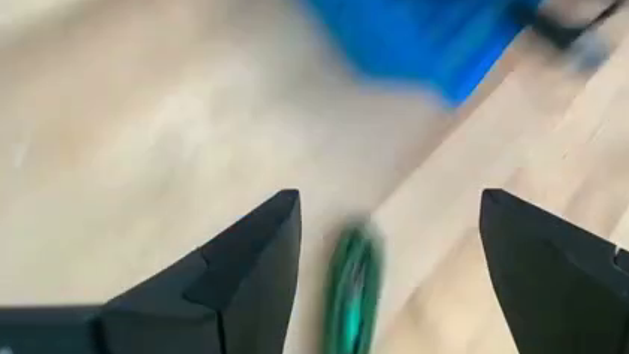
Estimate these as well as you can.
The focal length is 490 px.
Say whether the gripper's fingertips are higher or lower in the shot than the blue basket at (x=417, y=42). The gripper's fingertips are lower in the shot.
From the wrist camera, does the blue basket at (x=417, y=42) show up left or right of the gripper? I'm going with right.
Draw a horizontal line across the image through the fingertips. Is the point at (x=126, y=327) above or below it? The point at (x=126, y=327) appears below the fingertips in the image.
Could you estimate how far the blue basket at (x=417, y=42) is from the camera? Looks like 18 cm.
